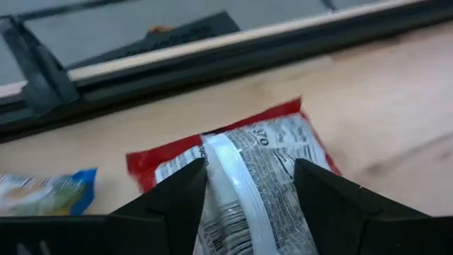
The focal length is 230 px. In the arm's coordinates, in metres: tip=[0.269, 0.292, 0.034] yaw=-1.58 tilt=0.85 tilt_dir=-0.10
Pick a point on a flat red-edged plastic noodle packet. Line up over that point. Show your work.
Flat red-edged plastic noodle packet: pixel (244, 173)
Going straight down, the gripper lands at: (249, 169)
Gap right in the picture ~ -0.004 m
Gap up in the picture ~ -0.003 m
Picture right, in the arm's axes = (cos(yaw), sin(yaw)) = (cos(-1.58), sin(-1.58)) = (-0.009, -1.000)
Picture up, in the arm's axes = (-sin(yaw), cos(yaw)) = (1.000, -0.009)
Move = gap right * picture right + gap up * picture up = -0.004 * (-0.009, -1.000) + (-0.003) * (1.000, -0.009) = (-0.003, 0.004) m
Target = tip + move = (0.269, 0.292) + (-0.003, 0.004) = (0.266, 0.296) m
Length of the move = sqrt((-0.003)**2 + 0.004**2) = 0.005 m
Already lined up (within 0.02 m)? 0.005 < 0.02, so yes
